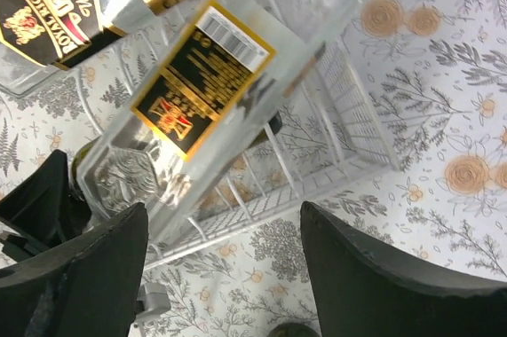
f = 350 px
**If the black label at (43, 2) were pushed to the left in the image, would it end up nearer the photo's centre?**
no

**In the camera's view, which direction should the gripper travel to reach the black label at (43, 2), right or left?**
left

